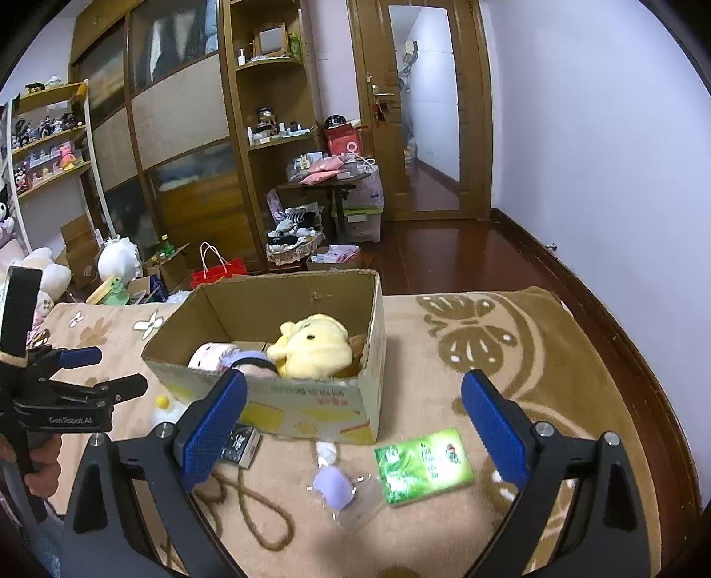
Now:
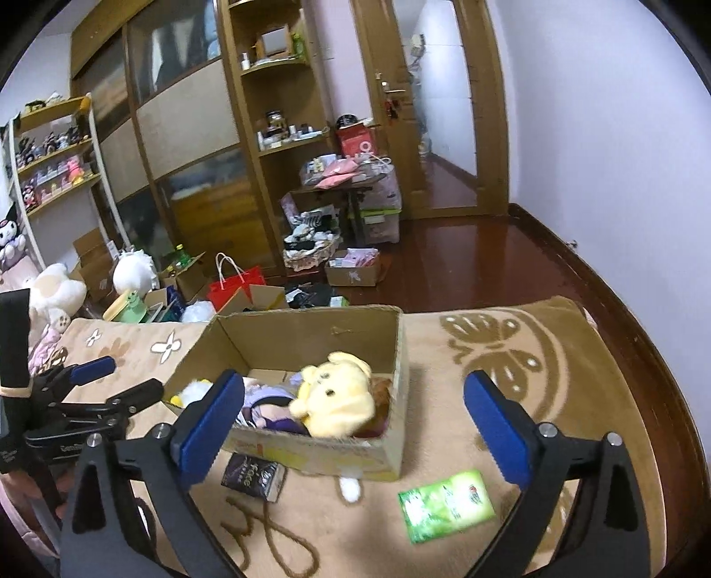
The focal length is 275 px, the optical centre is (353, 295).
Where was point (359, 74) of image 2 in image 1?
[350, 76]
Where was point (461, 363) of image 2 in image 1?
[437, 336]
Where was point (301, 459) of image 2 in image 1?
[277, 417]
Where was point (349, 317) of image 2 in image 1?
[329, 281]
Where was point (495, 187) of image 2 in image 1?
[478, 192]
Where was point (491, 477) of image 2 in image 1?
[470, 441]
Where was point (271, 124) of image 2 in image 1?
[261, 120]
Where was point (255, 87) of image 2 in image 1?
[249, 84]
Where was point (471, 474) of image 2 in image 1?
[449, 433]
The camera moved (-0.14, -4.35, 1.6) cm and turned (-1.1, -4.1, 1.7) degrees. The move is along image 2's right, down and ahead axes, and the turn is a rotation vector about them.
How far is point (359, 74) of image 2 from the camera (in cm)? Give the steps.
In image 1: (350, 76)
Lens distortion: too large to triangulate
Depth by eye ~ 132.2 cm
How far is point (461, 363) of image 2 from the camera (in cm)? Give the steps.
In image 1: (437, 336)
Lens distortion: too large to triangulate
Depth by eye ~ 32.9 cm
